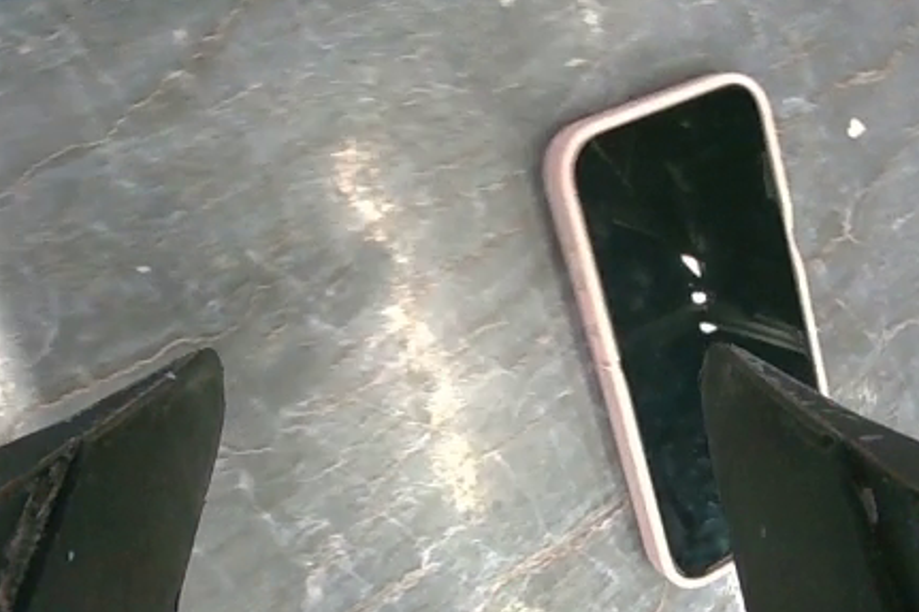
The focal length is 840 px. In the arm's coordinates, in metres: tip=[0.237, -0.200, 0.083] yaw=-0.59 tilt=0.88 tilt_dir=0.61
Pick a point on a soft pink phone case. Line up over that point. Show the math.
Soft pink phone case: at (559, 160)
Going straight down, the gripper lands at: (347, 317)
Gap right in the picture ≈ 0.057 m
Gap up in the picture ≈ 0.041 m
Picture right, in the arm's axes = (cos(yaw), sin(yaw)) = (cos(-0.59), sin(-0.59)) = (0.831, -0.556)
Picture up, in the arm's axes = (-sin(yaw), cos(yaw)) = (0.556, 0.831)
Move = gap right · picture right + gap up · picture up = 0.057 · (0.831, -0.556) + 0.041 · (0.556, 0.831) = (0.070, 0.002) m
Target = tip + move = (0.237, -0.200) + (0.070, 0.002) = (0.307, -0.198) m
Distance to move = √(0.070² + 0.002²) = 0.070 m
Already lined up (within 0.02 m)? 0.070 ≥ 0.02, so no
